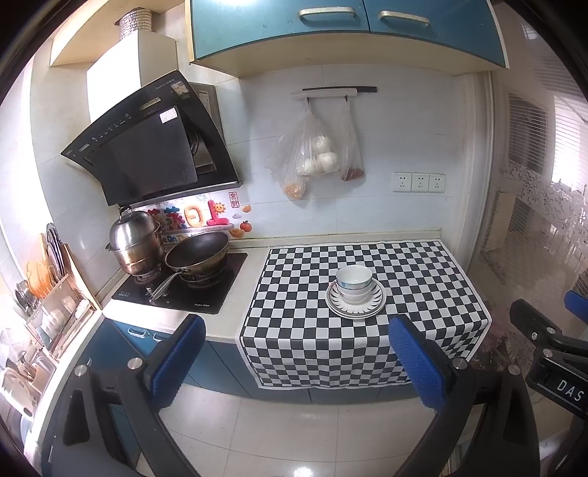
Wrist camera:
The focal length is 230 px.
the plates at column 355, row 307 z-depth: 71.0 centimetres
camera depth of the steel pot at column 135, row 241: 86.3 centimetres
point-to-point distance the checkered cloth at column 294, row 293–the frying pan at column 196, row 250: 53.4 centimetres
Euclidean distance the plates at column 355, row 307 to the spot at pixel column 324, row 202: 52.3 centimetres
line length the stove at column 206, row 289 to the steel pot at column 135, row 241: 43.0 centimetres
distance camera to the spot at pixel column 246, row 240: 117.6 centimetres
